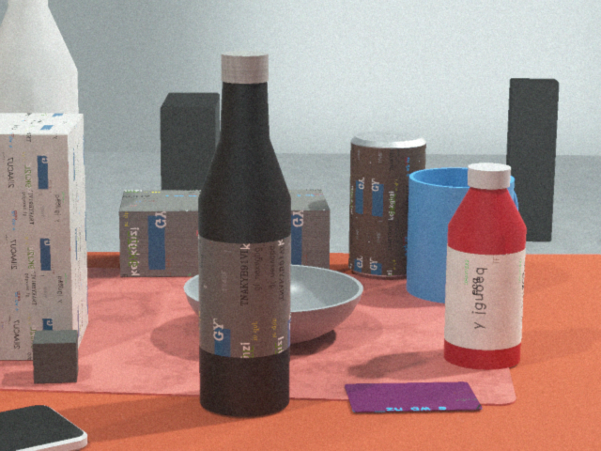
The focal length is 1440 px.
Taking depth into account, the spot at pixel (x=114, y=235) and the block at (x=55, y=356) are 11.1 feet apart.
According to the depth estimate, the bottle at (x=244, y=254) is 3.0 feet from the camera.
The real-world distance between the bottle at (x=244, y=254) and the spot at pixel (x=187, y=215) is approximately 1.2 feet.
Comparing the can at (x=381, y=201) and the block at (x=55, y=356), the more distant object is the can.
